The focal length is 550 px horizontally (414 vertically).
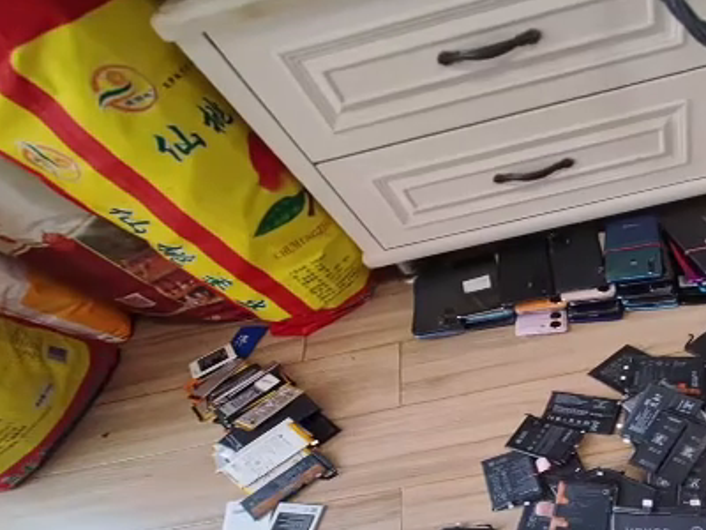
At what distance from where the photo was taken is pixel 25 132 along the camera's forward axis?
28.42 inches

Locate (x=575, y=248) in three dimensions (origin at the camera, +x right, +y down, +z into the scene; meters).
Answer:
(0.309, -0.042, 0.765)

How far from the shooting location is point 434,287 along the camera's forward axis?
0.84 metres

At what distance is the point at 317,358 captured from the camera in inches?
35.04

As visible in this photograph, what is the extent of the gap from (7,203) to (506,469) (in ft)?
2.49

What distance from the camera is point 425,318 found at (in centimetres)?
80.9

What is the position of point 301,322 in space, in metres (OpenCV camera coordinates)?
(-0.078, 0.125, 0.963)

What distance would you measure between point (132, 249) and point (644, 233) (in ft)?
2.44

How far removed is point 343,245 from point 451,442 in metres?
0.42

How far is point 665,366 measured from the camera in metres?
0.54

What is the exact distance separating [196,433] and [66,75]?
1.935ft

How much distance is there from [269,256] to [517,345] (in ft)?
1.23

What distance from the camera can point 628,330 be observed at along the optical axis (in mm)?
654

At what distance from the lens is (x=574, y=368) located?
64.7 centimetres

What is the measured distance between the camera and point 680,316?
0.63 meters

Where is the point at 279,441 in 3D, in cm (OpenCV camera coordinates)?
(-9.9, 30.7, 75.4)

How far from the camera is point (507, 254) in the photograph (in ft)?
2.72
